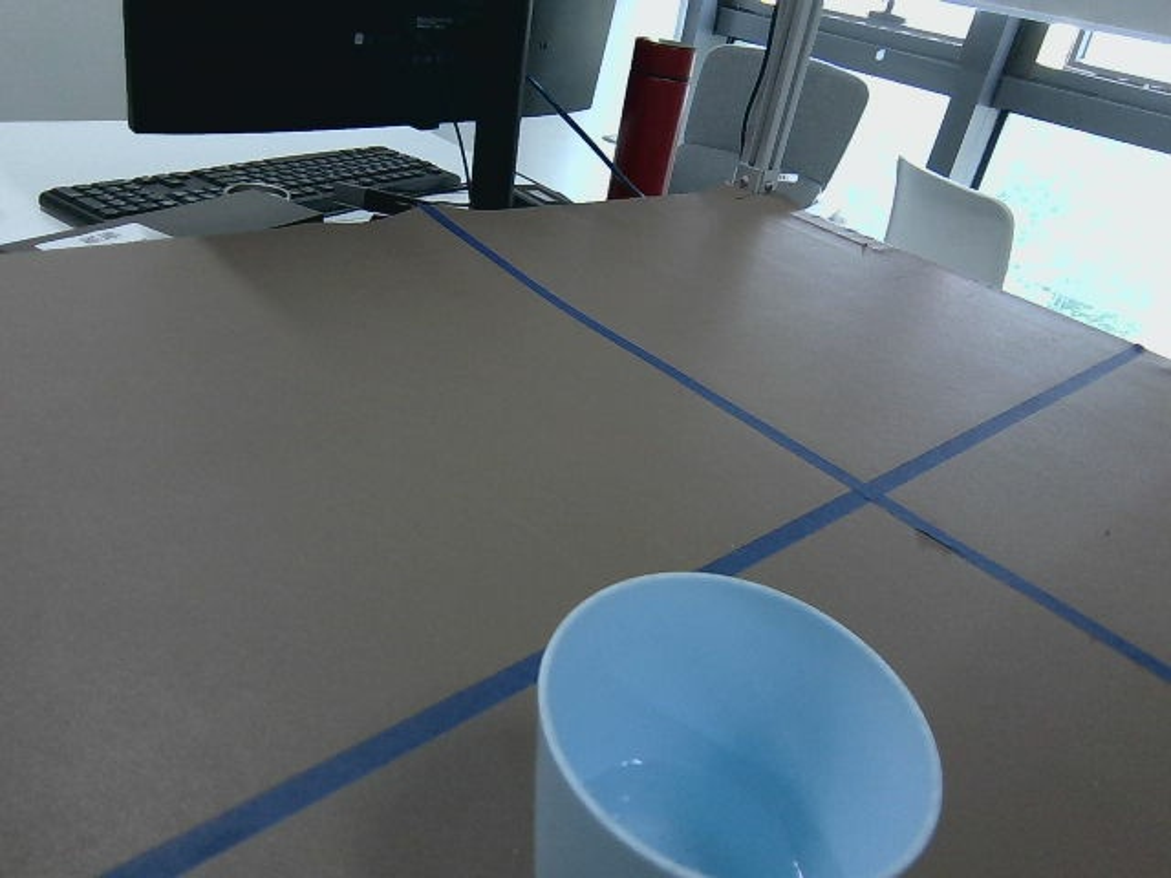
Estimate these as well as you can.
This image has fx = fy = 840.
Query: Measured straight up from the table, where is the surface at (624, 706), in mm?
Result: Its height is 50 mm.
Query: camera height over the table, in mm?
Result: The camera is at 207 mm.
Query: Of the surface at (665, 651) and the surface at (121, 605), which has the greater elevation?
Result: It's the surface at (665, 651).
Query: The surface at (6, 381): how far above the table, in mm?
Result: It's 0 mm up.
